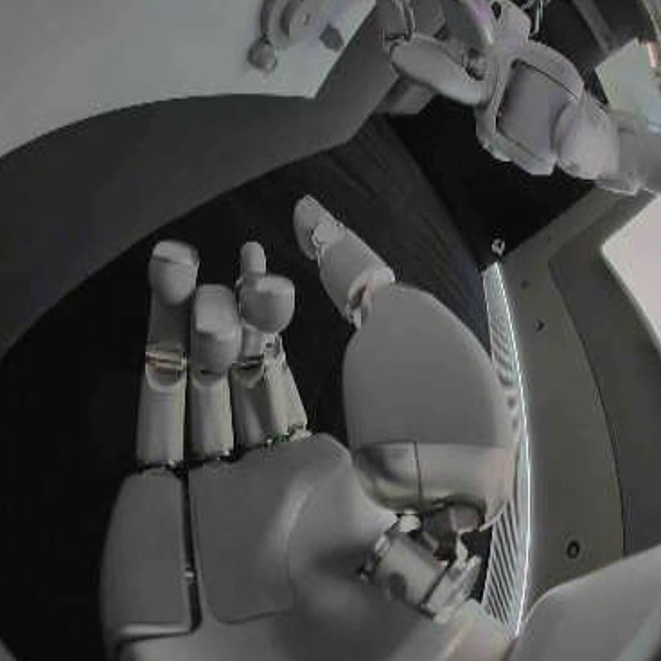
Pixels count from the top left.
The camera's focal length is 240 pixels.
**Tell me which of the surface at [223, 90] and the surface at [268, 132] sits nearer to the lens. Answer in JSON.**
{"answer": "surface at [223, 90]"}

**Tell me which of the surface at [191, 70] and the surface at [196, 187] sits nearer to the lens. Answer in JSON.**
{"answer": "surface at [191, 70]"}

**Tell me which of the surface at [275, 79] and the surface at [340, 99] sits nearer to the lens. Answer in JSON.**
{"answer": "surface at [275, 79]"}

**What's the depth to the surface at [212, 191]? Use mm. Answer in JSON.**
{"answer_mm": 279}

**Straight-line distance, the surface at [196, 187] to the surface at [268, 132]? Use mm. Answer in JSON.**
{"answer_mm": 122}

